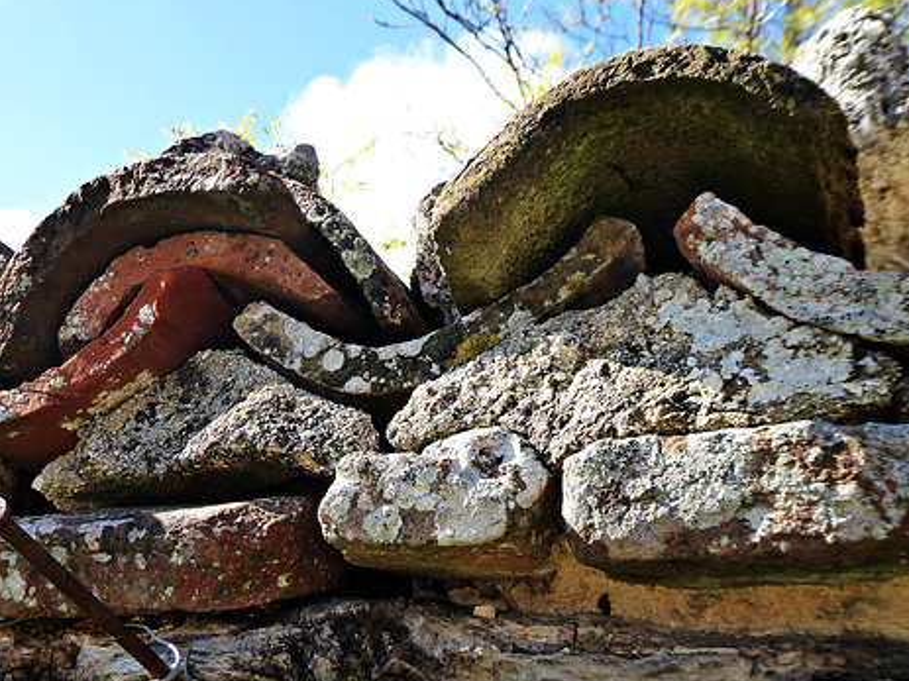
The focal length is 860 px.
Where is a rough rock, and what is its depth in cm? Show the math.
Location: (650, 373)
Edge pixels: (411, 397), (890, 358)
Size in the image = sqrt((890 - 411)^2 + (397 - 358)^2) = 481 px
True size ≈ 18.0 cm
Depth = focal length * true size / size in the image = 860 * 18.0 / 481 = 32.2 cm
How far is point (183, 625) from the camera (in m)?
0.393
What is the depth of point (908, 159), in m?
0.319
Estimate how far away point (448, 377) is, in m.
0.363
